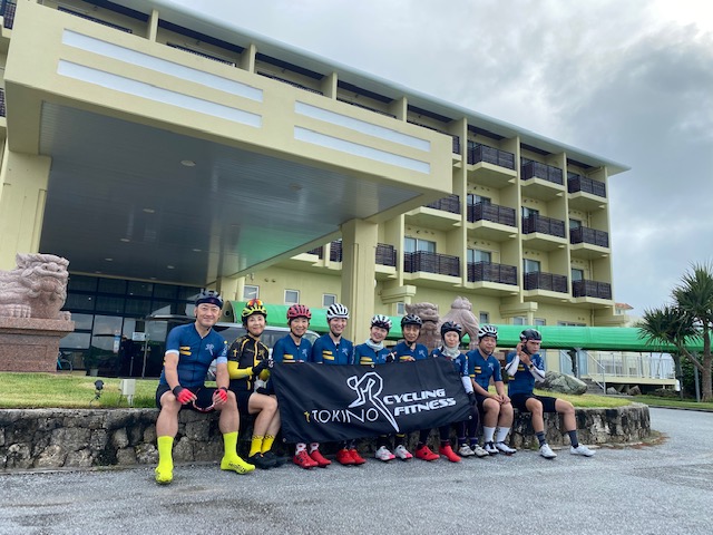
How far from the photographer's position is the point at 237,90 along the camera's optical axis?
9430 mm

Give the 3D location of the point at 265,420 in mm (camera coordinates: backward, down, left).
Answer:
(-5414, 1579, 936)

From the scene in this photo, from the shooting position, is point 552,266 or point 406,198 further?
point 552,266

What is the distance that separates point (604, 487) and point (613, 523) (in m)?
1.36

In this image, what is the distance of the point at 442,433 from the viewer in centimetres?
675

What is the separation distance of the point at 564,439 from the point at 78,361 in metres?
18.7

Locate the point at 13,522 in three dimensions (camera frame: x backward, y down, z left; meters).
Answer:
(-3.37, 1.63, 2.20)

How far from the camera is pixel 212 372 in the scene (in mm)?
9703

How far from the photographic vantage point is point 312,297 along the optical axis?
78.5 ft

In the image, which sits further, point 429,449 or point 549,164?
point 549,164

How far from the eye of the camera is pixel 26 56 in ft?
25.6

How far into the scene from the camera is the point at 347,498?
4316 mm

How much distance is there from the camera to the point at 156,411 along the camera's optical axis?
5.29 meters

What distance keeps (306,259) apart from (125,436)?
680 inches

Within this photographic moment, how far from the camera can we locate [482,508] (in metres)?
4.15

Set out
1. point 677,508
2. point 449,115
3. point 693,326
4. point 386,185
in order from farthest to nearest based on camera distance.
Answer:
1. point 449,115
2. point 693,326
3. point 386,185
4. point 677,508

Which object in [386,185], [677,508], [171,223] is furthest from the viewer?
[171,223]

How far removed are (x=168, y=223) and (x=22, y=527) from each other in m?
12.4

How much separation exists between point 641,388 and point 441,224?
14.6m

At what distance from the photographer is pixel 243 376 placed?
550 cm

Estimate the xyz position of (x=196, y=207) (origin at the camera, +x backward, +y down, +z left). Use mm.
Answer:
(-13438, -1525, 4091)

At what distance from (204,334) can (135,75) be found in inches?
215
